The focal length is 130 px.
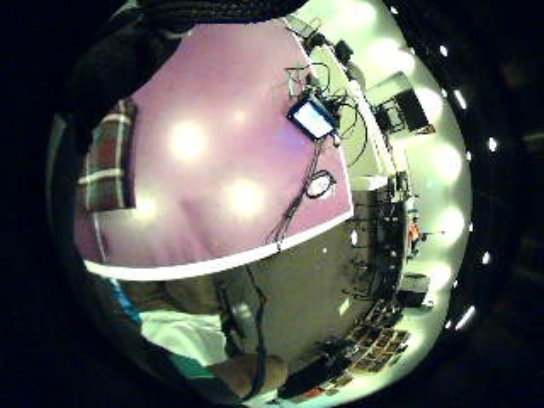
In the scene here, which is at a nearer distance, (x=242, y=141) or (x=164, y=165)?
(x=164, y=165)

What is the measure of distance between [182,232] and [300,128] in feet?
1.203

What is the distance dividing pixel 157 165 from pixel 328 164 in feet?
1.395

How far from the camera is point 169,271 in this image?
154 mm

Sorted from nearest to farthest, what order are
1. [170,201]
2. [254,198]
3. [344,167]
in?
[170,201] → [254,198] → [344,167]

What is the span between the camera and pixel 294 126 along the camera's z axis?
0.344 m

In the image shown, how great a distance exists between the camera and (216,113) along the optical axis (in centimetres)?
24.9

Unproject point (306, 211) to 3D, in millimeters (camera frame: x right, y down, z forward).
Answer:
(78, 62, 310)

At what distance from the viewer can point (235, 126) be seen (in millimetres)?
265

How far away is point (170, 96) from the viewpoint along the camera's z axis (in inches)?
7.99

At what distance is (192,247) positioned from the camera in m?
0.186

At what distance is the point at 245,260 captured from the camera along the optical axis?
221mm

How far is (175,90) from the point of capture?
0.210 metres

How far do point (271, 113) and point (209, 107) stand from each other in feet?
0.507

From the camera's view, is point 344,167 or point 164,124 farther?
point 344,167

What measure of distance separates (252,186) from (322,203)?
195mm

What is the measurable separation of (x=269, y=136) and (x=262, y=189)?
12.9cm

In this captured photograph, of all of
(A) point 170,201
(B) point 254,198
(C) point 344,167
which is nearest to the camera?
(A) point 170,201

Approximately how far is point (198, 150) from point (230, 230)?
0.160 metres

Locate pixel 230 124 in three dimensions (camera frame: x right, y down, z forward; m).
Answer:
(-0.096, -0.132, 0.260)

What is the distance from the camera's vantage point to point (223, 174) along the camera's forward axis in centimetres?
23.5

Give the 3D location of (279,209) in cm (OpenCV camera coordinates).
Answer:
(1.1, 5.1, 27.6)
